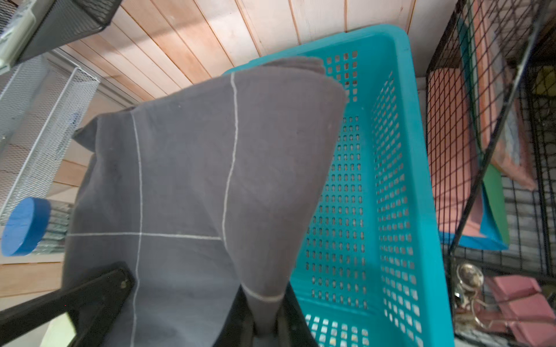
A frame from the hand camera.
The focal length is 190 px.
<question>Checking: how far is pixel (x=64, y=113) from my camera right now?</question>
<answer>44.4 centimetres</answer>
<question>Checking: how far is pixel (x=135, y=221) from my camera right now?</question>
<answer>11.6 centimetres</answer>
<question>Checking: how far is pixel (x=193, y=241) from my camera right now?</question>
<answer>10.8 centimetres</answer>
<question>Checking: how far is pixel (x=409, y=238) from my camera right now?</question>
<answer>17.5 centimetres</answer>
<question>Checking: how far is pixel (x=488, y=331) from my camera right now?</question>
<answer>18.4 centimetres</answer>
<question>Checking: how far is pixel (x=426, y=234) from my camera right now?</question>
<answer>15.3 centimetres</answer>
